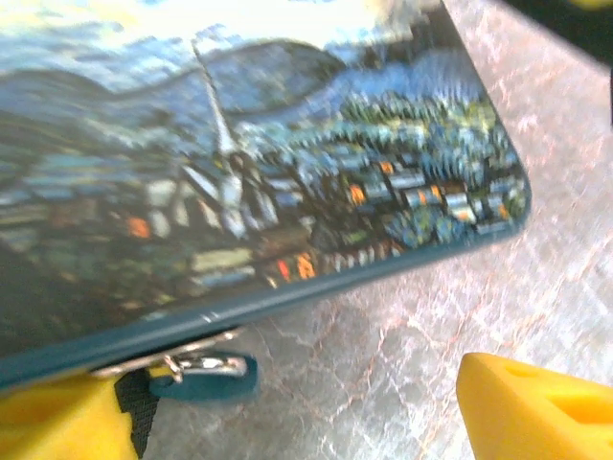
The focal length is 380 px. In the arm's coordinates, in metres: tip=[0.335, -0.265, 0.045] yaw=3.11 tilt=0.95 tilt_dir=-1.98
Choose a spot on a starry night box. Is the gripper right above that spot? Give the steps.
Starry night box: pixel (177, 98)
Where the gripper would land: (261, 376)
Gap right in the image ≈ -0.041 m
Gap up in the image ≈ 0.038 m
Image right, in the arm's axes = (cos(yaw), sin(yaw)) = (cos(3.11), sin(3.11)) = (-1.000, 0.032)
Image up, in the arm's axes = (-sin(yaw), cos(yaw)) = (-0.032, -1.000)
Move = gap right × image right + gap up × image up = -0.041 × (-1.000, 0.032) + 0.038 × (-0.032, -1.000) = (0.040, -0.039) m
New position = tip + move = (0.335, -0.265) + (0.040, -0.039) = (0.375, -0.304) m
Distance to move = √(0.040² + (-0.039)²) = 0.056 m
Lined up (within 0.02 m)? 0.056 ≥ 0.02, so no
